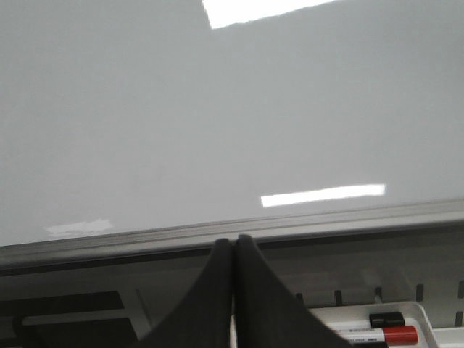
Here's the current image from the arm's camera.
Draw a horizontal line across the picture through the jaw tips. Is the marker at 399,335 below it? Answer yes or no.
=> yes
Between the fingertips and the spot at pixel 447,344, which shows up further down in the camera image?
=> the spot at pixel 447,344
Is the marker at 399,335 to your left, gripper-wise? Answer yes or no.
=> no
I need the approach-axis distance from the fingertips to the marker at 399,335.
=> 16.3 centimeters
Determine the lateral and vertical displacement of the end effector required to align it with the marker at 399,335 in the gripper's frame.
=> right 15.9 centimeters; down 20.0 centimeters
